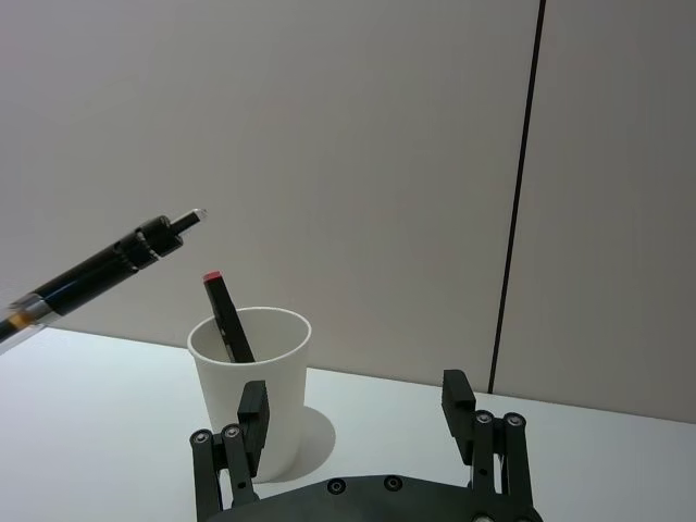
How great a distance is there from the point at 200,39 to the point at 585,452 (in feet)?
1.623

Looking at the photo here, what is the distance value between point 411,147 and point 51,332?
504 millimetres

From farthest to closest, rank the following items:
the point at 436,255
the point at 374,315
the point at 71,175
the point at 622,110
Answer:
1. the point at 71,175
2. the point at 374,315
3. the point at 436,255
4. the point at 622,110

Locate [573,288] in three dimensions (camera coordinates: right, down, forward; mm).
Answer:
(202, 24, 377)

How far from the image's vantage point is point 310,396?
432 millimetres

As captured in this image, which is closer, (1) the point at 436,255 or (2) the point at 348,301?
(1) the point at 436,255

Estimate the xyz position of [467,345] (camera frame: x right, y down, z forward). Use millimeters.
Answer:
(120, 83, 422)

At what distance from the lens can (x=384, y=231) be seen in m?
0.407

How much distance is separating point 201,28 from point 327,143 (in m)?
0.155

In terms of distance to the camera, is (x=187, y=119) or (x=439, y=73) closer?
(x=439, y=73)

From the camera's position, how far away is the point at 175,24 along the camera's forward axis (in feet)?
1.286

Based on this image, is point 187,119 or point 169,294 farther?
point 169,294

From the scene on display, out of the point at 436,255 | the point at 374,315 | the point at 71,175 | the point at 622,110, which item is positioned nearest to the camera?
the point at 622,110

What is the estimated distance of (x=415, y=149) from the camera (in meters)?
0.375

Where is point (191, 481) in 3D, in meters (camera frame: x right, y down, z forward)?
(-0.123, 0.176, 0.340)

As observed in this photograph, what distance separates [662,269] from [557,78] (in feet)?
0.591

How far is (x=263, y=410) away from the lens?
15.3 centimetres

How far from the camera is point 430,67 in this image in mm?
350

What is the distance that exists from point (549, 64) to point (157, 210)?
15.74 inches

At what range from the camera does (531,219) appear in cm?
36.8

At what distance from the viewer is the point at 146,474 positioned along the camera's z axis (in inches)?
13.65

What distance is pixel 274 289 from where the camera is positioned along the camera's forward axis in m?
0.460

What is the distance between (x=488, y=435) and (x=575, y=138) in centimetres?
28.9
